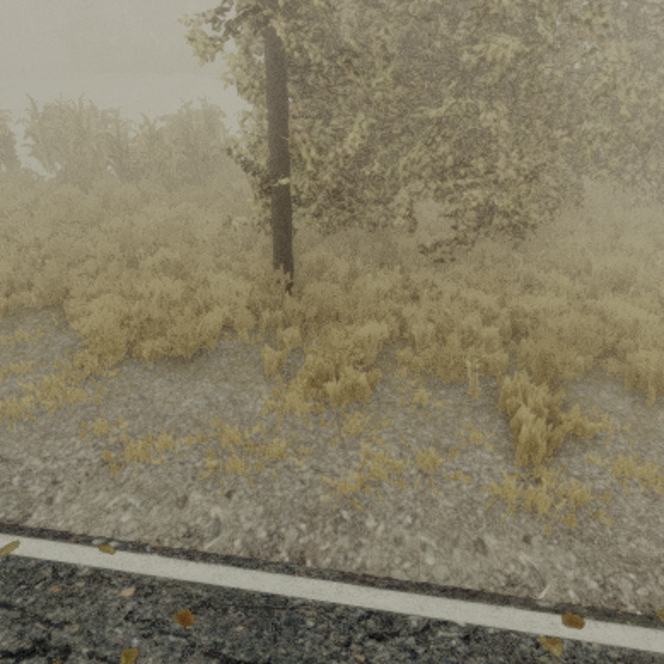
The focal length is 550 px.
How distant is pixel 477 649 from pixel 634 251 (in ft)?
24.4

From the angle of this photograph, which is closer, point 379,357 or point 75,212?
point 379,357

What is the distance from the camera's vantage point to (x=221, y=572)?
158 inches

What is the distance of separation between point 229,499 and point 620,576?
3.13 m

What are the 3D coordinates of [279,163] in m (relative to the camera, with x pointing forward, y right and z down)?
(7.22, -0.71, -2.26)

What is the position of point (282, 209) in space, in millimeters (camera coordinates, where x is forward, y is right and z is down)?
(7511, -690, -1711)

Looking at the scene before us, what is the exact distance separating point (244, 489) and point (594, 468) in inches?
127

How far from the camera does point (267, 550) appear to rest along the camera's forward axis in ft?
14.1

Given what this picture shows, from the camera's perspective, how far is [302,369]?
19.6 feet

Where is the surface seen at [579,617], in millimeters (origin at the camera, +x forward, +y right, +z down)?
(3753, 1654, 1904)

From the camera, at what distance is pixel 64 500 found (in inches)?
187

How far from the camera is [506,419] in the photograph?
18.9ft

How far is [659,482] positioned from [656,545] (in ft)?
2.20

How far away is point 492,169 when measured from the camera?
8043mm

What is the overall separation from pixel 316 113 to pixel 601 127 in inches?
177

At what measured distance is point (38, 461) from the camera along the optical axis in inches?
204

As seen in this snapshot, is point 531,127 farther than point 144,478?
Yes

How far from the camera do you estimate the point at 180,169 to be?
1260cm

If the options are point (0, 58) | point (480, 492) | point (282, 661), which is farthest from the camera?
point (0, 58)

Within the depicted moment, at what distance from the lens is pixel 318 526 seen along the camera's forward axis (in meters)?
4.54

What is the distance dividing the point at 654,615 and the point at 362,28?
802 cm

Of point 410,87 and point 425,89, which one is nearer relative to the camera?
point 425,89

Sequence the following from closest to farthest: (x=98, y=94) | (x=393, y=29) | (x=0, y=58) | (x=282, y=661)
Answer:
(x=282, y=661)
(x=393, y=29)
(x=98, y=94)
(x=0, y=58)
